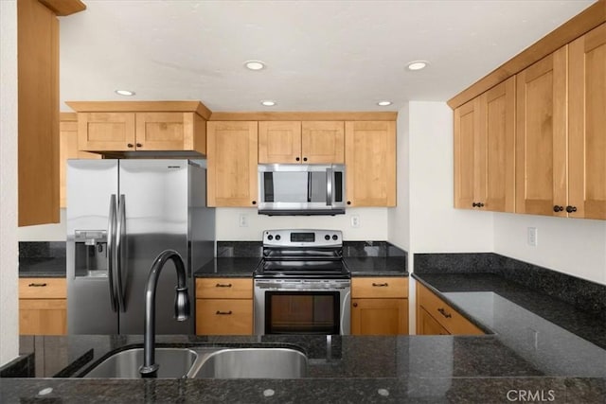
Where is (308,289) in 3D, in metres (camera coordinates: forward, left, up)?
(2.49, -0.04, -0.69)

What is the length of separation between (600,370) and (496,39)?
146 cm

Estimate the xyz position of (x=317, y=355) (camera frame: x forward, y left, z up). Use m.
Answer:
(1.07, -0.05, -0.53)

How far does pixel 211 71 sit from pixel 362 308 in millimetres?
2063

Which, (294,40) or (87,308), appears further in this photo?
(87,308)

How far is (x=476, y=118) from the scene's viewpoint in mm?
2205

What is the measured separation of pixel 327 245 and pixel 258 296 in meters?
0.85

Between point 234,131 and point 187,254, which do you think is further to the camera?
point 234,131

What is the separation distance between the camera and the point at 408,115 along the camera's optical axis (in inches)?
101

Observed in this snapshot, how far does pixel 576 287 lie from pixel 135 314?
2880 mm

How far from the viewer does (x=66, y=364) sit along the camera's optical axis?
3.30 feet

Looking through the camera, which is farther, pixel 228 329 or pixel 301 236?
pixel 301 236

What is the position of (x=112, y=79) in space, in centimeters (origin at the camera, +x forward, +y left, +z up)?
(206, 126, 81)

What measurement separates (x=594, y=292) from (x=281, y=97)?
226cm

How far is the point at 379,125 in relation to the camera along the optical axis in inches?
114

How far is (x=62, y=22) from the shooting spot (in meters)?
1.40

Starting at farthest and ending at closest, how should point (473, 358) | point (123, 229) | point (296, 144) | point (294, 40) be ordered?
point (296, 144) → point (123, 229) → point (294, 40) → point (473, 358)

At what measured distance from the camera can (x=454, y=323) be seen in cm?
181

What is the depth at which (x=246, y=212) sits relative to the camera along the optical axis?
3209mm

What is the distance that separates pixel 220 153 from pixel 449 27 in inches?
81.6

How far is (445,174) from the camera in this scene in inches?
101

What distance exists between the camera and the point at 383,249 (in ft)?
10.5

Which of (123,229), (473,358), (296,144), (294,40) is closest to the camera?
(473,358)
